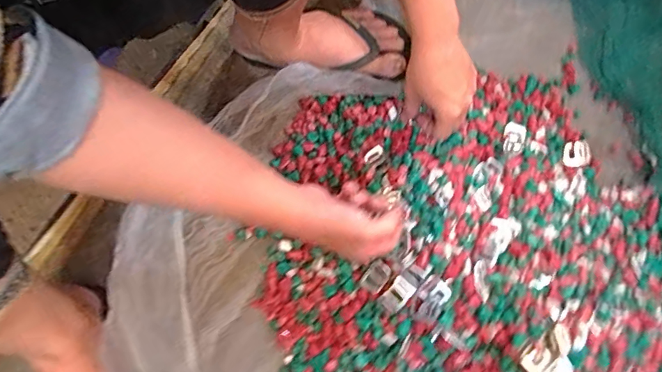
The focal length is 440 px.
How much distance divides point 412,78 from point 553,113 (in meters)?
0.233

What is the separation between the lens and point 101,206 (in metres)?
0.587

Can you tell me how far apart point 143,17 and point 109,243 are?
0.297 meters

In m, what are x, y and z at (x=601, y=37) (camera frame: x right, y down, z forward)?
(0.372, -0.204, 0.556)

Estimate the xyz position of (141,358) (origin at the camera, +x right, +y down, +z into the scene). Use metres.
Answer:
(-0.181, 0.166, 0.462)

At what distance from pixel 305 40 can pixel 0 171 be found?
358 millimetres

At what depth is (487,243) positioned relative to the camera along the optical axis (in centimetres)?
49.8

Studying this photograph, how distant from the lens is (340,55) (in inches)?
21.22

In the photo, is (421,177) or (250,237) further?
(250,237)

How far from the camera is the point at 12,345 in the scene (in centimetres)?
43.2

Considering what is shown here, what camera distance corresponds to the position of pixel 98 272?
575 mm

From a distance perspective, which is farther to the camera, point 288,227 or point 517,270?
point 517,270

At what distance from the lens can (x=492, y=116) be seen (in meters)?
0.538

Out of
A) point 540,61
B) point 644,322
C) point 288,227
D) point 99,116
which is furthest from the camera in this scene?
point 540,61

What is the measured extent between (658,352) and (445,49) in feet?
1.275

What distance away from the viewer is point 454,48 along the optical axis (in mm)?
430

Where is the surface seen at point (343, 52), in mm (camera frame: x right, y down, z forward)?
(17, -167, 539)

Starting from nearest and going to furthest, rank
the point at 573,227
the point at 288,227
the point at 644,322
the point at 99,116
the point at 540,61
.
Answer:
the point at 99,116
the point at 288,227
the point at 644,322
the point at 573,227
the point at 540,61

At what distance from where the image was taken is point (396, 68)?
55.3 cm

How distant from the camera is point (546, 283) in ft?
1.582

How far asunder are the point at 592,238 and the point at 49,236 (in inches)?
25.67

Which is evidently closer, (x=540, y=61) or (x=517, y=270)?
(x=517, y=270)

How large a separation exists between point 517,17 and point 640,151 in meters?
0.242
